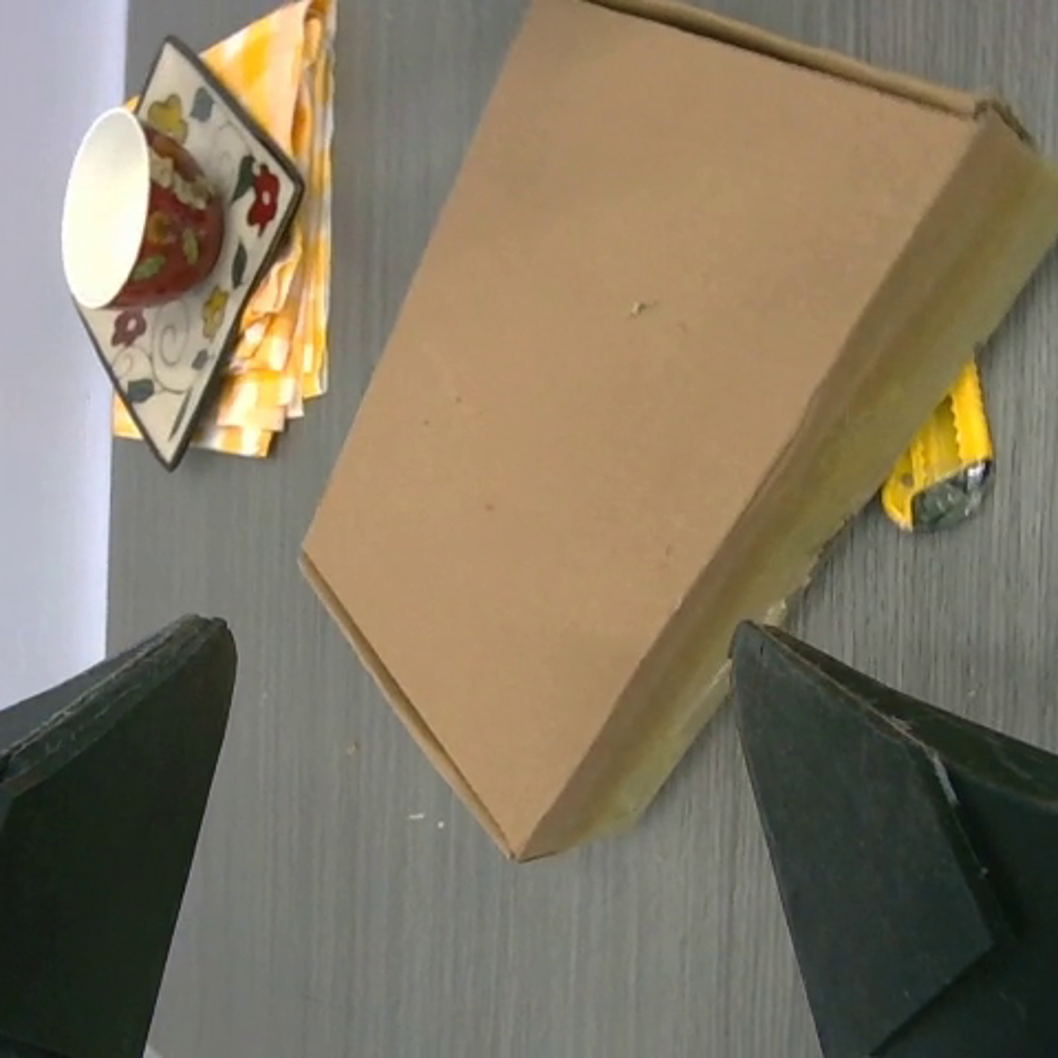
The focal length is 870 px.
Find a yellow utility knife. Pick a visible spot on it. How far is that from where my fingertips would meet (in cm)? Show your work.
Where the fingertips would meet: at (480, 640), depth ≈ 14.9 cm
Yellow utility knife: at (935, 486), depth ≈ 26.7 cm
Forward = object depth - fingertip depth = 26.7 - 14.9 = 11.8 cm
Right of the fingertips ≈ 13.8 cm
Down from the fingertips ≈ -3.3 cm
Total distance = sqrt(forward^2 + right^2 + down^2) = sqrt(11.8^2 + 13.8^2 + (-3.3)^2) = 18.5 cm
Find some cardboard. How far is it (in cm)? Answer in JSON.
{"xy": [726, 252], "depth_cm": 25.5}
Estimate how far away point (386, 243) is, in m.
0.46
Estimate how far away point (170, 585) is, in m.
0.61
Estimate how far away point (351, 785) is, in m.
0.47
